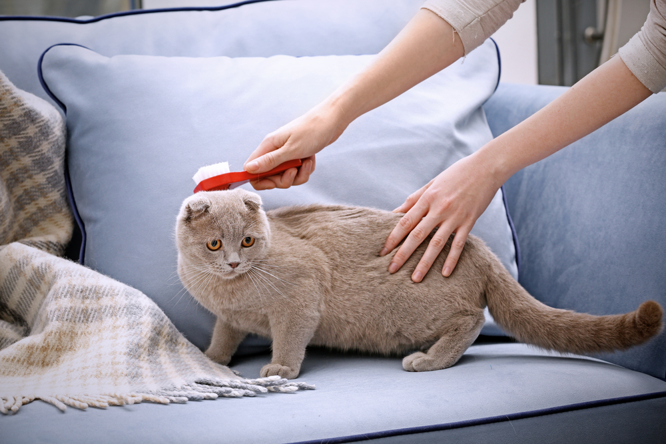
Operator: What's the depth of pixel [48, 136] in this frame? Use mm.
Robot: 911mm.
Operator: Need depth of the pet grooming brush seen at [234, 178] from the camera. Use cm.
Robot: 83.5cm.
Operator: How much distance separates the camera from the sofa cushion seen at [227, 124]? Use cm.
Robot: 91.2cm.
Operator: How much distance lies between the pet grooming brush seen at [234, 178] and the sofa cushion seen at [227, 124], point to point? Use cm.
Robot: 11.4cm.
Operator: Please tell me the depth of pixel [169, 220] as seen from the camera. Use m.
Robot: 0.886m.
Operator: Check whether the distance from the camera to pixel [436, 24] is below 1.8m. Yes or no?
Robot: Yes.
